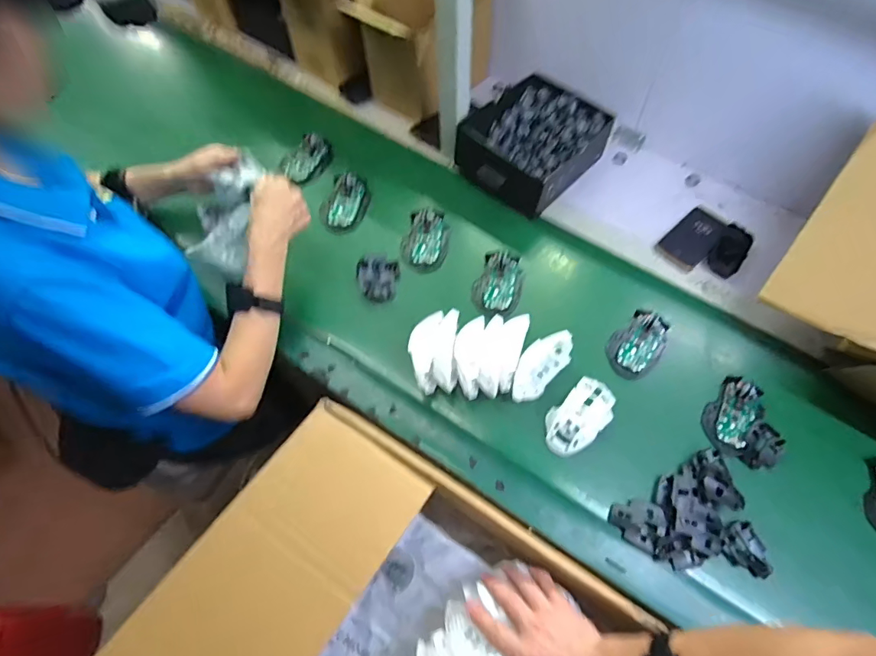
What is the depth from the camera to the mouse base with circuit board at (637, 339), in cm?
68.5
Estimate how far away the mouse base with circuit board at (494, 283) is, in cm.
73.0
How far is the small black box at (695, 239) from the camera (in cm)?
79.4
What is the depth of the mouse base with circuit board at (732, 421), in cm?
64.5
